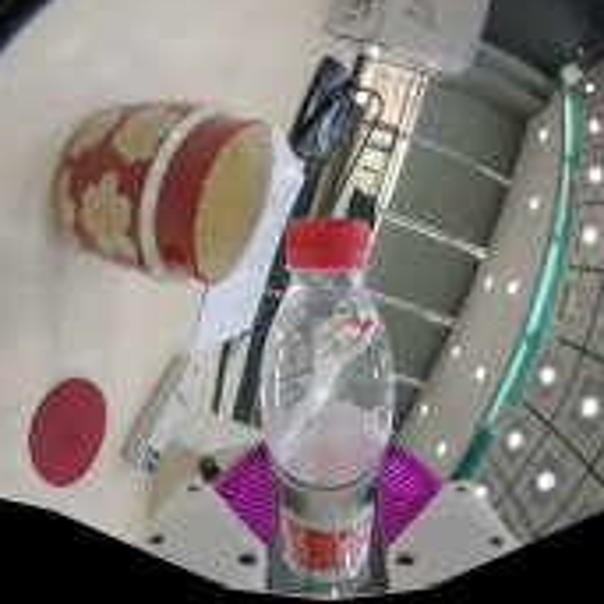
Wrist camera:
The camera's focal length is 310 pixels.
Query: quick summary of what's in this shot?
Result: A gripper with purple ribbed fingers is at a clear plastic bottle with a red cap, with a red floral cup and a round red disc on a pale table and a ceiling with lights off to the right.
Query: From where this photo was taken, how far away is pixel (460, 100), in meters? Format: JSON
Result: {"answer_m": 3.72}
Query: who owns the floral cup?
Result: Can't tell from the photo.
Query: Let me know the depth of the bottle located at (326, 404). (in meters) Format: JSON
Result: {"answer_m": 0.10}
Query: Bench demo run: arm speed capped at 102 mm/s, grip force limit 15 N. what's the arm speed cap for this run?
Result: The arm speed is capped at 102 mm/s.
